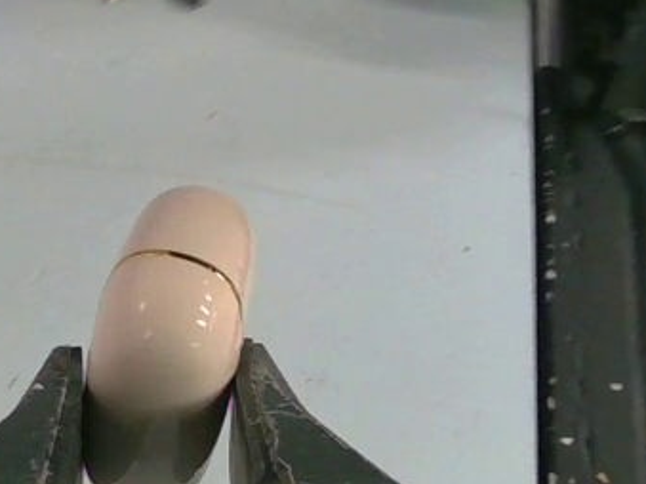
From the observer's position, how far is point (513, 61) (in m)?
0.494

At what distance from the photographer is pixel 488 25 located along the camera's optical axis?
19.83 inches

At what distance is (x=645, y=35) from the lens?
0.507ft

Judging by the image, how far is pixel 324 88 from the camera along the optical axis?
0.463 metres

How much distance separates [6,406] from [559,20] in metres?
0.379

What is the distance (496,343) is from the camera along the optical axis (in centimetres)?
41.4

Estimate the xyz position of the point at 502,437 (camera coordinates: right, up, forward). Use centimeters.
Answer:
(8.0, -9.0, 39.4)

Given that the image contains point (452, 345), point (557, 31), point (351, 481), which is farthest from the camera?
point (557, 31)

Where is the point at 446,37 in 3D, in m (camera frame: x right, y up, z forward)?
(0.068, 0.118, 0.494)

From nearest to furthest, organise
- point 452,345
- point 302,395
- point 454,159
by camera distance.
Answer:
point 302,395 < point 452,345 < point 454,159

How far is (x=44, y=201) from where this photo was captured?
0.401m

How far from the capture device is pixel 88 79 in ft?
1.434

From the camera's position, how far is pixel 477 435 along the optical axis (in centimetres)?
39.2

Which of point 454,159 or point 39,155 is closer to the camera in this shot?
point 39,155

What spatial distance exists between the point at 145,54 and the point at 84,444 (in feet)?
1.276

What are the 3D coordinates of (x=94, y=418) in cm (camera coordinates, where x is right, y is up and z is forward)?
(-3.4, -2.6, 11.8)

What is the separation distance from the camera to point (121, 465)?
0.087 meters

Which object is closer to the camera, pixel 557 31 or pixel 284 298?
pixel 284 298

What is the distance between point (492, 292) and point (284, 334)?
10.7 centimetres

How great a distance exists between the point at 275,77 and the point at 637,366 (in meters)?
0.234

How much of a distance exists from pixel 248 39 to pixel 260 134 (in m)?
0.064

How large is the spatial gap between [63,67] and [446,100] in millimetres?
213

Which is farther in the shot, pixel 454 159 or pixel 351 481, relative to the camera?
pixel 454 159
